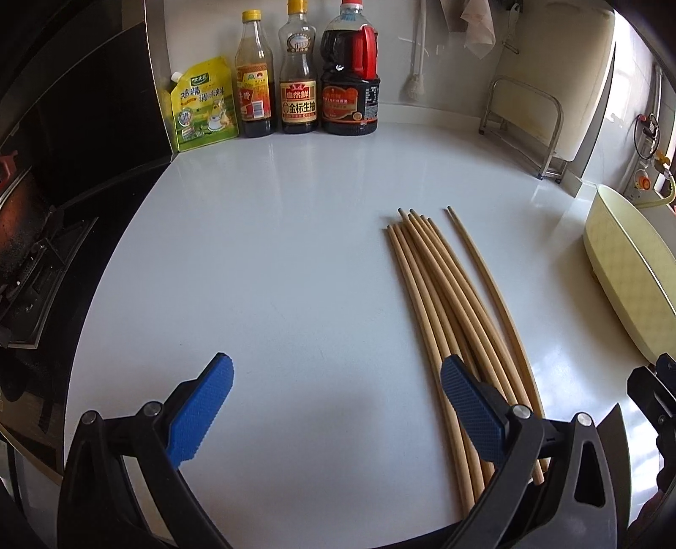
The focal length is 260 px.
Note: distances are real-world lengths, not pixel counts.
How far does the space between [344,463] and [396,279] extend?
132mm

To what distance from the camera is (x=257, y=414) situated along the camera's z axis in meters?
0.129

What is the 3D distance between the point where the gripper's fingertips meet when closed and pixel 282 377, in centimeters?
4.1

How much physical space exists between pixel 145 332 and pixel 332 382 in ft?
0.484

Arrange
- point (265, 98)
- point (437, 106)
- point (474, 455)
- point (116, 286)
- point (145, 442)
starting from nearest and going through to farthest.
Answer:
1. point (145, 442)
2. point (474, 455)
3. point (116, 286)
4. point (265, 98)
5. point (437, 106)

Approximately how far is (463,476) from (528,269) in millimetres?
196

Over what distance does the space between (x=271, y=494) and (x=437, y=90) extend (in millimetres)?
648

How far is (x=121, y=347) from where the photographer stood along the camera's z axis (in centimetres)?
14.7

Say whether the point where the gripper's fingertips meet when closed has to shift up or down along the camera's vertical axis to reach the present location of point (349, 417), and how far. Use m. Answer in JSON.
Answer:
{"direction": "down", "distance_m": 0.040}

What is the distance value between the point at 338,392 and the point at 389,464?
0.052 m

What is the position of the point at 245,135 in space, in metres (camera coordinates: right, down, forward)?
(-0.170, -0.274, 0.402)

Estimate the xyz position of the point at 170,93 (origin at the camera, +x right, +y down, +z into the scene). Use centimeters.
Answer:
(-30.7, -35.1, 30.3)

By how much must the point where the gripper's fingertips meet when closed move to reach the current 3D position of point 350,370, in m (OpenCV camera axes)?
(0.008, 0.017, 0.017)

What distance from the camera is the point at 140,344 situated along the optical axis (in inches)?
5.94

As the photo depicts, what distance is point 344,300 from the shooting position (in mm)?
179

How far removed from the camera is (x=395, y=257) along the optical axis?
206mm

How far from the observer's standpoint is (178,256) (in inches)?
8.15

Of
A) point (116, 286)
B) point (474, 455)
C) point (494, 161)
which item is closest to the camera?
point (474, 455)

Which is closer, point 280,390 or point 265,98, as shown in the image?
point 280,390

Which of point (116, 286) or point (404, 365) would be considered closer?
point (404, 365)

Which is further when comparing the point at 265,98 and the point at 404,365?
the point at 265,98

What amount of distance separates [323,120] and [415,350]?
401 millimetres

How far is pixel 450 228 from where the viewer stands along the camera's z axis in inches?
9.15

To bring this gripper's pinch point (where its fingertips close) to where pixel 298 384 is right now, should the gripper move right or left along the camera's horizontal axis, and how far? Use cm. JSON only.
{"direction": "left", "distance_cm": 2.2}

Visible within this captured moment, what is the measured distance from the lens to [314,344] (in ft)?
0.519

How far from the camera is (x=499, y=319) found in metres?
0.168

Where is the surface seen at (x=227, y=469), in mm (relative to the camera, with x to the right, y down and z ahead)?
(-61, 104, 106)
